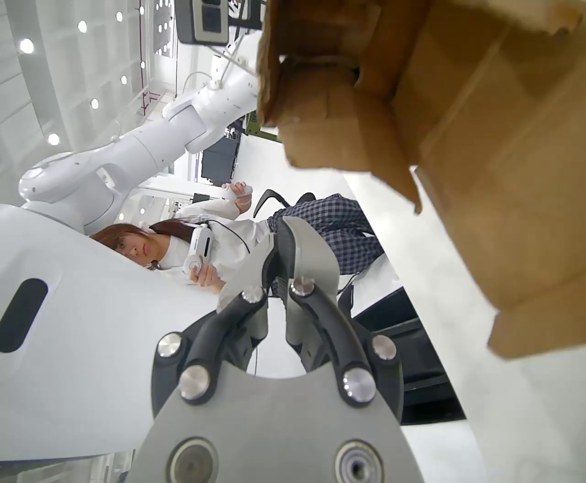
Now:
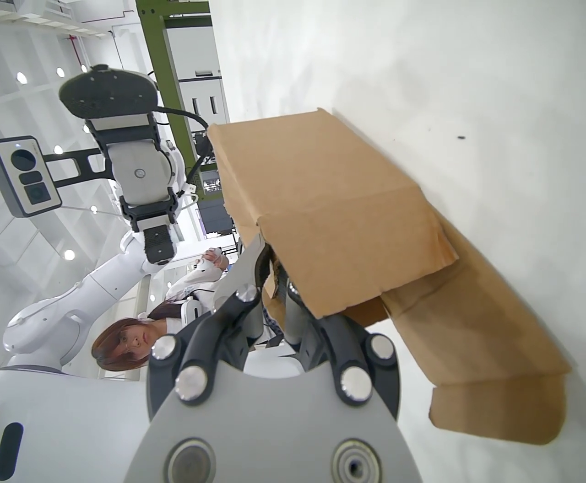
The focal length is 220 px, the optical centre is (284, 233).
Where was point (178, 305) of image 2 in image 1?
[190, 228]
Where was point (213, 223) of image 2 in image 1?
[210, 169]
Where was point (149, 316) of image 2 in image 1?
[151, 227]
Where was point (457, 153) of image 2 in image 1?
out of view
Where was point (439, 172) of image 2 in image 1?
out of view
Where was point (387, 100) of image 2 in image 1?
out of view
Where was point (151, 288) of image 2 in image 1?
[124, 207]
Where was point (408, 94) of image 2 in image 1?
out of view
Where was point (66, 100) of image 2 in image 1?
out of view
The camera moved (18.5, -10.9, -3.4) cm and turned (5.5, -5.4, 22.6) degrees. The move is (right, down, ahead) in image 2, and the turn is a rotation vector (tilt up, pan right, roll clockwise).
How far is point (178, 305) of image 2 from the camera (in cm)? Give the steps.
In image 1: (190, 228)
Lens distortion: small
With the camera's turn undone = (190, 228) rotated by (-5.5, 5.4, -22.6) degrees = (222, 280)
Parallax in x = 222 − 178 = 44 px
Pixels from centre = 222 − 284 = -62 px
Depth = (focal length × move right − pixels from centre × move ahead) ÷ parallax = (220 × 18.5 − (-62) × (-3.4)) ÷ 44 = (4070 − 210.8) ÷ 44 = 3859.2 ÷ 44 = 87.7 cm
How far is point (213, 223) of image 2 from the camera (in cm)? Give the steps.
In image 1: (210, 169)
Lens distortion: small
With the camera's turn undone = (210, 169) rotated by (-5.5, 5.4, -22.6) degrees = (219, 220)
Parallax in x = 219 − 213 = 6 px, too small to triangulate
Depth by eye ≈ 521.9 cm
